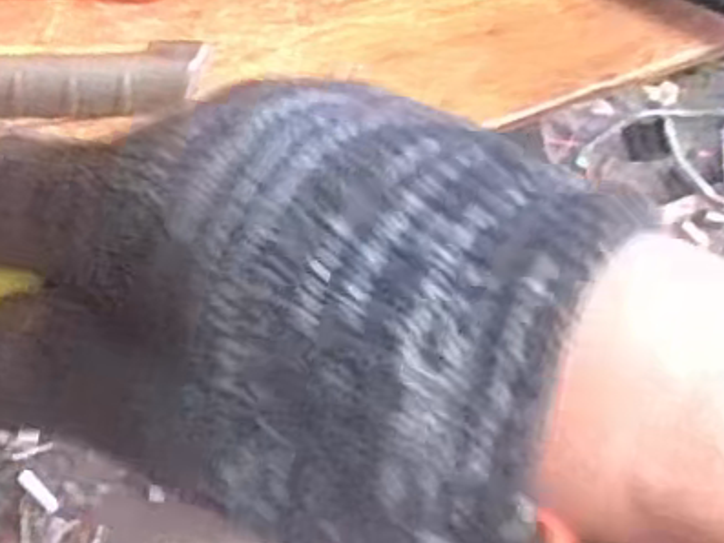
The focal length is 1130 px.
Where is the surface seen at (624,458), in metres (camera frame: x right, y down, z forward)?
(0.035, 0.026, 0.171)

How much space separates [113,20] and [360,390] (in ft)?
0.668

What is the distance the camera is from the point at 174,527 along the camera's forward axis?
0.968 m

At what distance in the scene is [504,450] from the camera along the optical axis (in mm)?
168

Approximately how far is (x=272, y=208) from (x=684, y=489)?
70mm

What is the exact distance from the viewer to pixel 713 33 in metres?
0.382

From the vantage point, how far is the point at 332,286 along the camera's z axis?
172mm

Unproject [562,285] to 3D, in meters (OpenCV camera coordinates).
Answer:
(0.028, 0.002, 0.174)

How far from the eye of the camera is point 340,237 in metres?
0.176

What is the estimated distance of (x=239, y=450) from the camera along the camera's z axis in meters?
0.176

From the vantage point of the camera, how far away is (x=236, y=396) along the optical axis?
0.567ft

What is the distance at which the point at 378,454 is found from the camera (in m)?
0.172

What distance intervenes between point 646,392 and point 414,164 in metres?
0.049

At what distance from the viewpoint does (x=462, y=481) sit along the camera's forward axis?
6.70 inches

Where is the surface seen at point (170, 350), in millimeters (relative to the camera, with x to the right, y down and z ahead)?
(-30, 13, 175)
